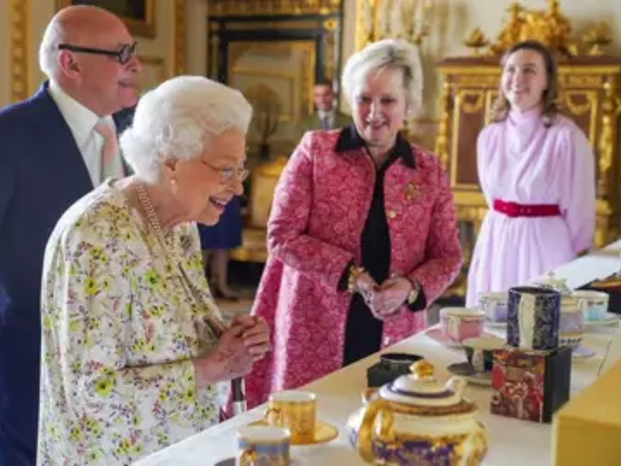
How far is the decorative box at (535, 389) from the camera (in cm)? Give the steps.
Edge pixels: (491, 384), (570, 384)
Physical size ≈ 13.3 cm
Size in the image = 570 − 491 = 79 px
Focal length ≈ 940 px
Distance = focal length × physical size / size in the image = 940 × 13.3 / 79 = 158.3 cm
